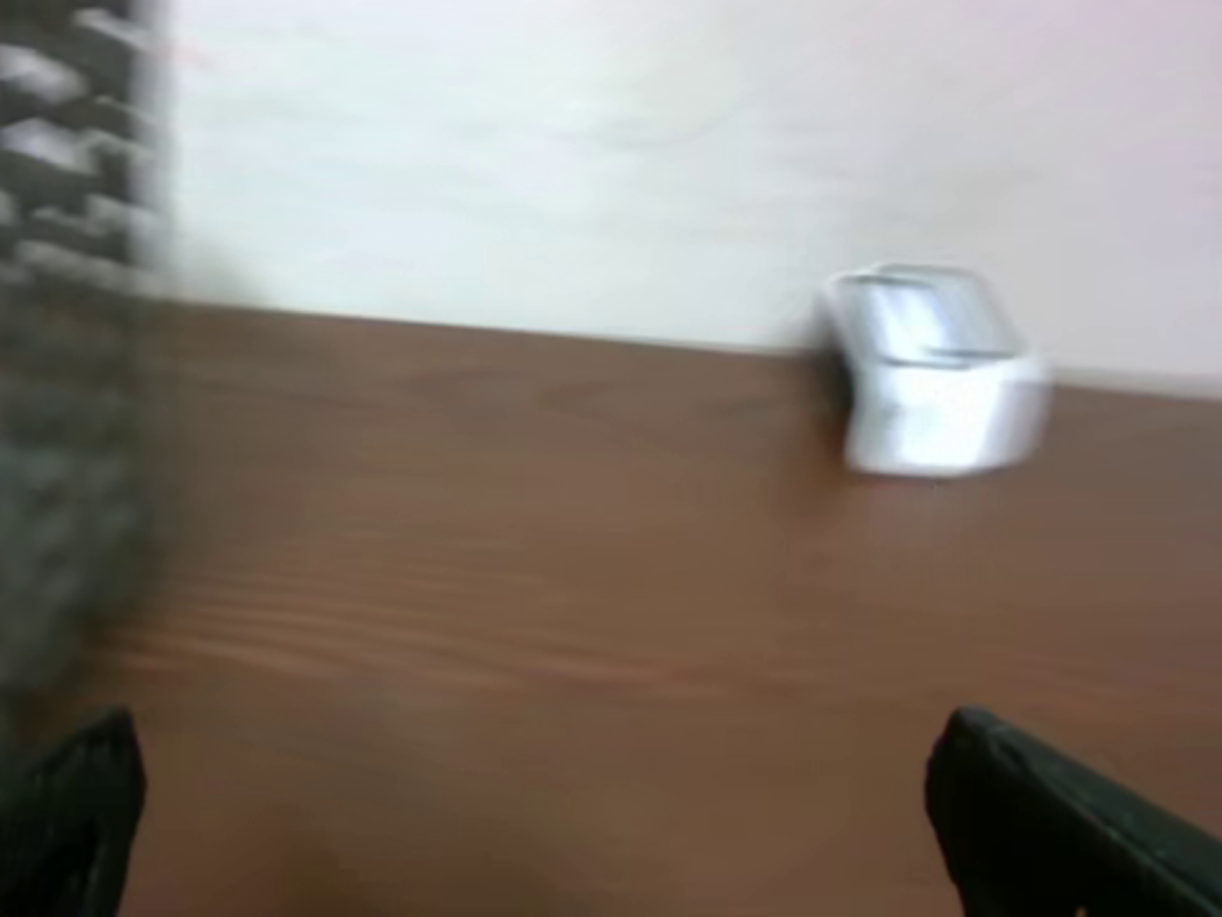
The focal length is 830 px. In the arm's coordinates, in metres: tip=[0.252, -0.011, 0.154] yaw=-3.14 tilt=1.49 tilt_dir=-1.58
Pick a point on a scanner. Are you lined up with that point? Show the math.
Scanner: at (940, 375)
Going straight down, the gripper lands: below the picture
Error right in the picture ≈ 0.242 m
Error up in the picture ≈ 0.360 m
Picture right, in the arm's axes = (cos(yaw), sin(yaw)) = (cos(-3.14), sin(-3.14)) = (-1.000, -0.002)
Picture up, in the arm's axes = (-sin(yaw), cos(yaw)) = (0.002, -1.000)
Move = error right × picture right + error up × picture up = 0.242 × (-1.000, -0.002) + 0.360 × (0.002, -1.000) = (-0.241, -0.360) m
Goal = tip + move = (0.252, -0.011) + (-0.241, -0.360) = (0.011, -0.371) m
Length of the move = √((-0.241)² + (-0.360)²) = 0.433 m
Lined up (within 0.02 m)? 0.433 ≥ 0.02, so no
